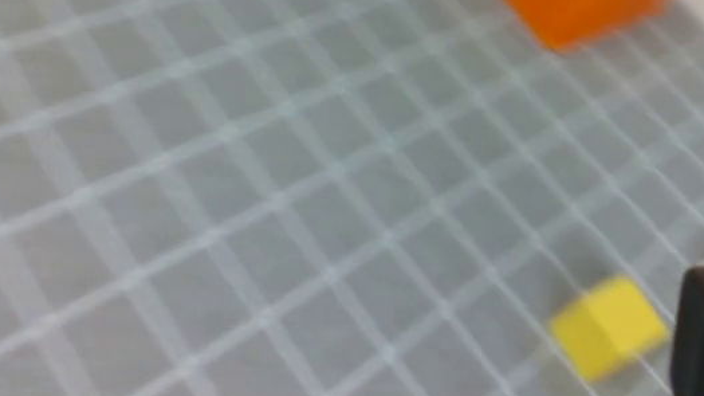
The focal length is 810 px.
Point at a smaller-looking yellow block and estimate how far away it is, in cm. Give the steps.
Pixel: (609, 325)
Opposite edges: (568, 355), (647, 302)
Size in the image = sqrt((647 - 568)^2 + (355 - 302)^2) = 95 px
Actual size ≈ 5.1 cm
Depth = focal length * actual size / size in the image = 810 * 5.1 / 95 = 43.5 cm
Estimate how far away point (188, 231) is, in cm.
39.4
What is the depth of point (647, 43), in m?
0.61
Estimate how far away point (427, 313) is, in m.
0.41
